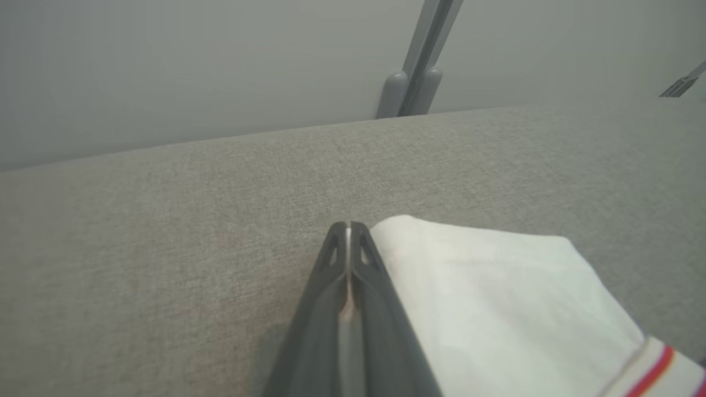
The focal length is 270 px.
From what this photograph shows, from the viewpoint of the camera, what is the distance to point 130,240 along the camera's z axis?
0.368 ft

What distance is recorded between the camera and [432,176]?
0.15 m

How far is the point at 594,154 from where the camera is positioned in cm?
20.3

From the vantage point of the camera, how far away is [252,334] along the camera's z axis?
0.09 meters

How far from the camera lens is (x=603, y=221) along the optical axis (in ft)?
0.51

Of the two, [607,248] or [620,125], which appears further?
[620,125]

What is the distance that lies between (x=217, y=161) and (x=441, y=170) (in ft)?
0.41

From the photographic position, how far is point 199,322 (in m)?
0.09

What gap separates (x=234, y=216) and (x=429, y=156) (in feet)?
0.38

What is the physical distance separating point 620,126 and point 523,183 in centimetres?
18.9

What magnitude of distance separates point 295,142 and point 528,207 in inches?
5.43

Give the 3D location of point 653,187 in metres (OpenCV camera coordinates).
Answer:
(0.229, -0.017, 0.193)

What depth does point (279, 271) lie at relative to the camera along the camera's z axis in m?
0.11

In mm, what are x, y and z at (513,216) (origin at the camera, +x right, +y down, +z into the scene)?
(86, 3, 142)

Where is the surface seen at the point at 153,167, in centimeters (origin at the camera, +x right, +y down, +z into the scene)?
(-10.5, -2.3, 13.9)

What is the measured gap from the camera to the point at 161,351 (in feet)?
0.29

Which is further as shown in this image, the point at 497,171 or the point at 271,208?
the point at 497,171

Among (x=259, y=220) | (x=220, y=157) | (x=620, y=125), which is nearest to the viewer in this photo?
(x=259, y=220)

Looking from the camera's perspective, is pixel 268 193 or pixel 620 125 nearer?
pixel 268 193

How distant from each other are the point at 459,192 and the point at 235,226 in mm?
115

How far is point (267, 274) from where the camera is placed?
107 mm

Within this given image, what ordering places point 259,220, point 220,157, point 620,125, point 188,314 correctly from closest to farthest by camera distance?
1. point 188,314
2. point 259,220
3. point 220,157
4. point 620,125

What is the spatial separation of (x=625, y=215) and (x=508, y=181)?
82 mm
